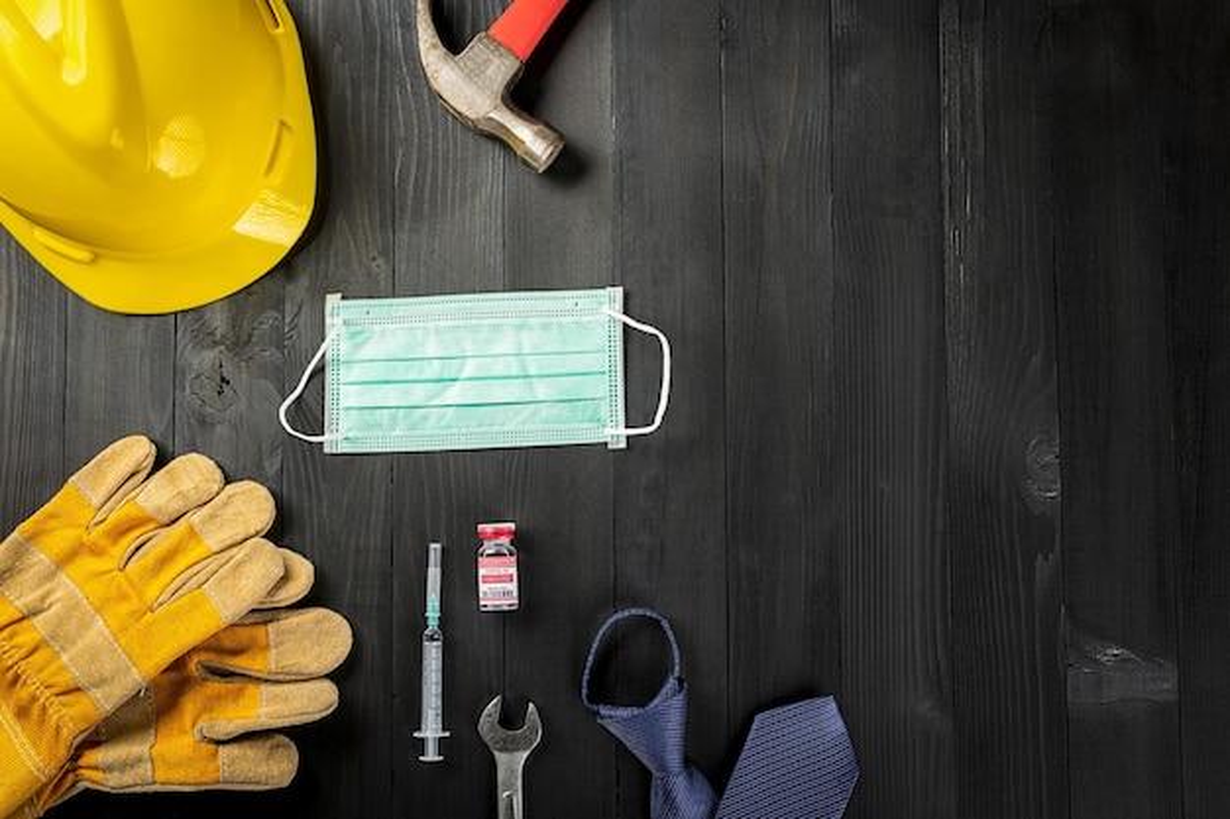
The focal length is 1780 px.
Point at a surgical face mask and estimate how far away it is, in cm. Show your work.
Position in the image: (476, 370)
Opposite edges: (299, 382), (669, 362)
Size in pixels = sqrt((669 - 299)**2 + (382 - 362)**2) = 371 px
Actual size ~ 22.0 cm
Distance from the camera = focal length * actual size / size in pixels = 1780 * 22.0 / 371 = 105.6 cm
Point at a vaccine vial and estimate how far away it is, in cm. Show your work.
Position in the image: (498, 568)
Opposite edges: (496, 523), (498, 609)
Size in pixels = sqrt((498 - 496)**2 + (609 - 523)**2) = 86 px
Actual size ~ 5.0 cm
Distance from the camera = focal length * actual size / size in pixels = 1780 * 5.0 / 86 = 103.5 cm
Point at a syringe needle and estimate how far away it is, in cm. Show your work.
Position in the image: (433, 664)
Opposite edges: (431, 761), (433, 545)
Size in pixels = sqrt((433 - 431)**2 + (761 - 545)**2) = 216 px
Actual size ~ 12.6 cm
Distance from the camera = focal length * actual size / size in pixels = 1780 * 12.6 / 216 = 103.8 cm
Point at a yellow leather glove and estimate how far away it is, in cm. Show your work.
Position in the image: (215, 711)
Opposite edges: (10, 818), (348, 637)
Size in pixels = sqrt((348 - 10)**2 + (818 - 637)**2) = 383 px
Actual size ~ 22.1 cm
Distance from the camera = focal length * actual size / size in pixels = 1780 * 22.1 / 383 = 102.7 cm
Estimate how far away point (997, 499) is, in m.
1.049
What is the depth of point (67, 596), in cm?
101.0
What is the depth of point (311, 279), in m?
1.066
